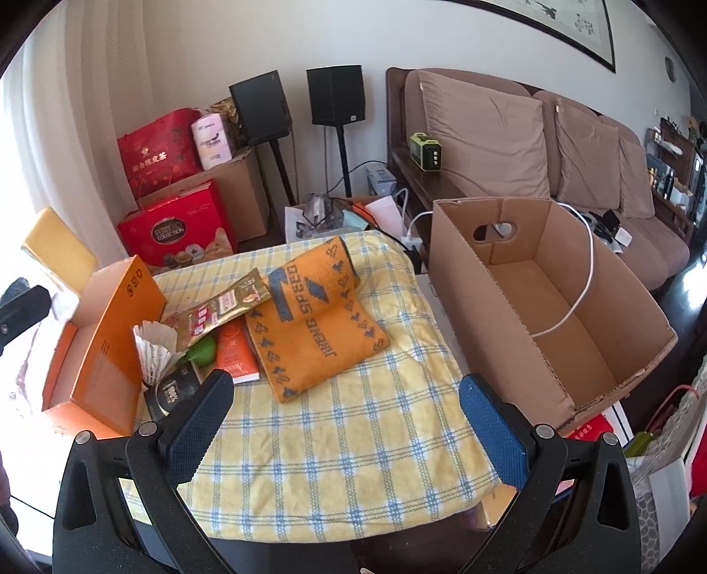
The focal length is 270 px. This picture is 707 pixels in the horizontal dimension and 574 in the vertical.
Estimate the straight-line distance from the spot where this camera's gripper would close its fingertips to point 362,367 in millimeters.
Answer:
136

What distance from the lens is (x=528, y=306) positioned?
0.382m

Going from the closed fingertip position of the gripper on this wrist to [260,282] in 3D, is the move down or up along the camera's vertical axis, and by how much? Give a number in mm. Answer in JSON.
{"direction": "up", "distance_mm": 49}

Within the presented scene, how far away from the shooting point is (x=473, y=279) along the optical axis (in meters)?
0.280

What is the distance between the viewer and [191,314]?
29.8cm

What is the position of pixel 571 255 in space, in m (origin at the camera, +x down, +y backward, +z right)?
(-0.066, -0.346, 0.385)

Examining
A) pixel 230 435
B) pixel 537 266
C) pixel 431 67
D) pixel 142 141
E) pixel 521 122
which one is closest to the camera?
pixel 230 435

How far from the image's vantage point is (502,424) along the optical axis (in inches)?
2.70

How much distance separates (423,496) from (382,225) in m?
0.714

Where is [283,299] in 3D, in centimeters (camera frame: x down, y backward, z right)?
(0.6, -28.2, -6.7)

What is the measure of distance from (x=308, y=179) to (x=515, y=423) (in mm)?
1134

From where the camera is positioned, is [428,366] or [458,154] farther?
[458,154]

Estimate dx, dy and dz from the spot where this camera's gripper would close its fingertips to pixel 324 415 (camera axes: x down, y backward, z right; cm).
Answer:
(7.3, -9.6, -2.0)

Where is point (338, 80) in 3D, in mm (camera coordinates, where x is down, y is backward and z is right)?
(-686, -676, -27)

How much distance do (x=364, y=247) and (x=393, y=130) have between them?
0.804 meters

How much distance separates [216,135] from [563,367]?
954 mm

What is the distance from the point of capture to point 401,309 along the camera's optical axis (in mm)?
303

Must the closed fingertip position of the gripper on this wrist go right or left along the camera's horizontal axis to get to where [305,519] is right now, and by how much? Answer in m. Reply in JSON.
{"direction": "left", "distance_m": 0.033}

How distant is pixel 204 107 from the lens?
0.638 meters

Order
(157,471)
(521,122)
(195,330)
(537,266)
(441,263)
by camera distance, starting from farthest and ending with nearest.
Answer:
(521,122), (537,266), (441,263), (195,330), (157,471)

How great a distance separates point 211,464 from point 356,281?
271 millimetres

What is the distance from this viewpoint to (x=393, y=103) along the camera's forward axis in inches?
34.08

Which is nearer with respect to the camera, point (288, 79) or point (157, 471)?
point (157, 471)

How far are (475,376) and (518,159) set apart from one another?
39.27 inches

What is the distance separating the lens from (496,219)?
39.6 cm

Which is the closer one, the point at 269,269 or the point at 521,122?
the point at 269,269

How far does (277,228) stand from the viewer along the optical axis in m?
0.859
